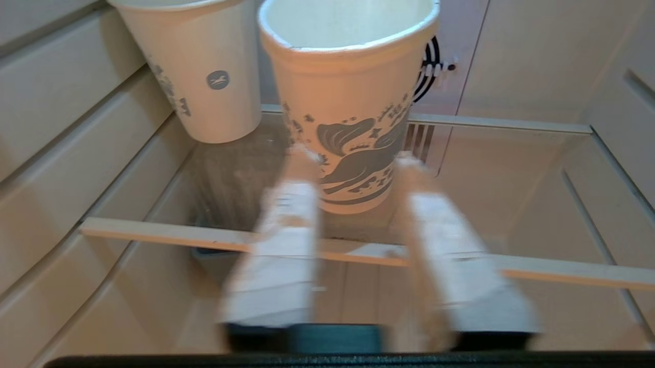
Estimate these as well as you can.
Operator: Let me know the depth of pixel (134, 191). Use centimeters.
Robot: Roughly 27.3 centimeters.
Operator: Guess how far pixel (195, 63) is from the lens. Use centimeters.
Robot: Roughly 22.7 centimeters.
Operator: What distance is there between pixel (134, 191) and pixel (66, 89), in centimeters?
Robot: Roughly 9.4 centimeters.
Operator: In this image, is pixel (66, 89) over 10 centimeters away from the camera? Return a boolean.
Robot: True
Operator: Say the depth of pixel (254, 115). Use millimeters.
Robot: Roughly 288 millimeters.
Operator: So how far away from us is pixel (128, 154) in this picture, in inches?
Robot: Roughly 10.3 inches.
